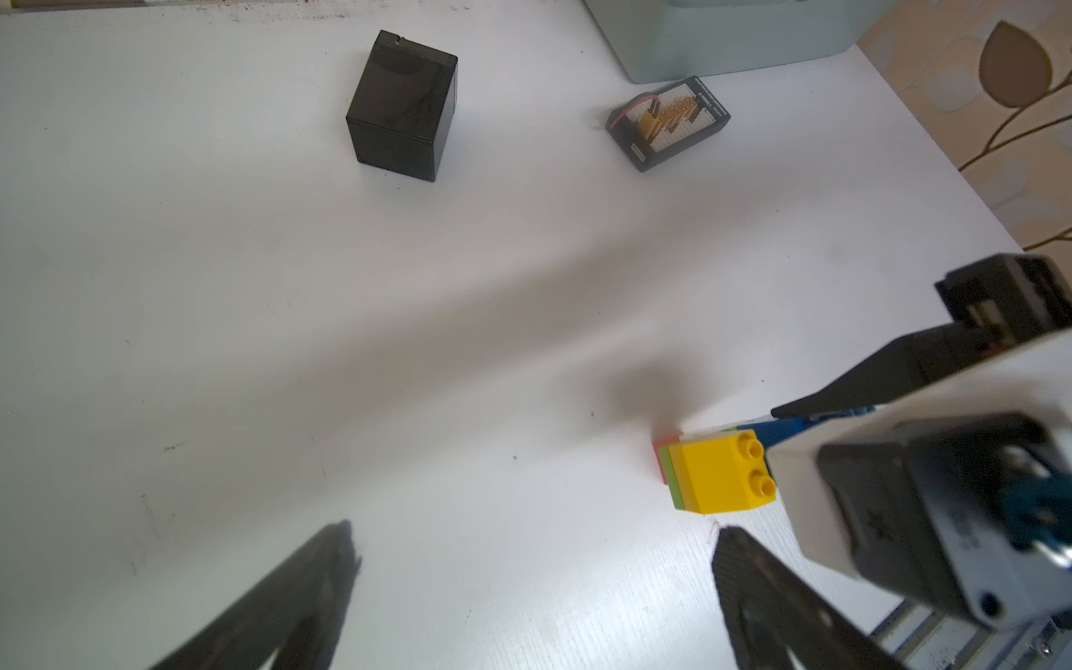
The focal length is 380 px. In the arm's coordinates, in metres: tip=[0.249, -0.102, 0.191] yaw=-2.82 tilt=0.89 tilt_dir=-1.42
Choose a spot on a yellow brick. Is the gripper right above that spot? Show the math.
Yellow brick: pixel (720, 466)
Where the gripper would land: (481, 518)
Error right in the image ≈ 0.114 m
Error up in the image ≈ 0.024 m
Image right, in the arm's axes = (cos(yaw), sin(yaw)) = (cos(-2.82), sin(-2.82)) = (-0.949, -0.316)
Image up, in the arm's axes = (-sin(yaw), cos(yaw)) = (0.316, -0.949)
Move = error right × image right + error up × image up = 0.114 × (-0.949, -0.316) + 0.024 × (0.316, -0.949) = (-0.101, -0.059) m
Goal = tip + move = (0.249, -0.102) + (-0.101, -0.059) = (0.148, -0.161) m
Distance to move = √((-0.101)² + (-0.059)²) = 0.117 m
Lined up (within 0.02 m)? 0.117 ≥ 0.02, so no
